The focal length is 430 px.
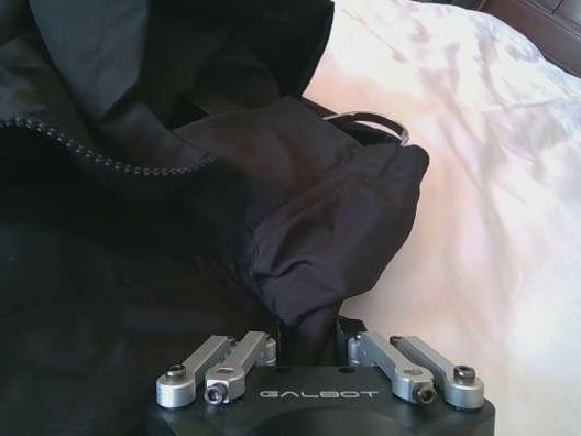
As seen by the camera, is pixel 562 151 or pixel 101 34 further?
pixel 562 151

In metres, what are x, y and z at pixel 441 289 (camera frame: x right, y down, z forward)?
(0.100, 0.047, 0.284)

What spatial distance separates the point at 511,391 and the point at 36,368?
0.236 metres

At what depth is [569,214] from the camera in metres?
0.443

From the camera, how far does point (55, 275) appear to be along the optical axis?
17.8 cm

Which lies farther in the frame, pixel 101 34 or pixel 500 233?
pixel 500 233

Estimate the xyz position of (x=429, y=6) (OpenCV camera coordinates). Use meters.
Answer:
(0.342, -0.521, 1.072)

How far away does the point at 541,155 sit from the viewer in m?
0.552

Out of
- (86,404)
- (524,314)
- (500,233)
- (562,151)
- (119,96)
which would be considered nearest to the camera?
(86,404)

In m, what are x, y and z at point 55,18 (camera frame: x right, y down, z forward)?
(-0.122, -0.104, 0.222)

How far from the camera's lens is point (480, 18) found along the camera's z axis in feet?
3.939

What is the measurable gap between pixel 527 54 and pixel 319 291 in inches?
51.32

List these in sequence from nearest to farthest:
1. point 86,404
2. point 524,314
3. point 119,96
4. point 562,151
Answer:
point 86,404, point 119,96, point 524,314, point 562,151

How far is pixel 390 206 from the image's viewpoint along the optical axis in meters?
0.217

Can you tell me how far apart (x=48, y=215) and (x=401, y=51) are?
55.7 cm

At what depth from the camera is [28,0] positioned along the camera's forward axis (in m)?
0.241

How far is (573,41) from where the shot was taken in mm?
2383

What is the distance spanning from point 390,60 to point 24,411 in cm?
51.9

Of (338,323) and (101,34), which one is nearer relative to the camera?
(338,323)

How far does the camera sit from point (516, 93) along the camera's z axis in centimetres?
75.9

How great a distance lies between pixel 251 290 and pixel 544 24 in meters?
2.898

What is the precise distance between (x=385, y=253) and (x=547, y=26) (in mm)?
2851

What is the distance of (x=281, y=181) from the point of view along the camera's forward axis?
0.700 feet
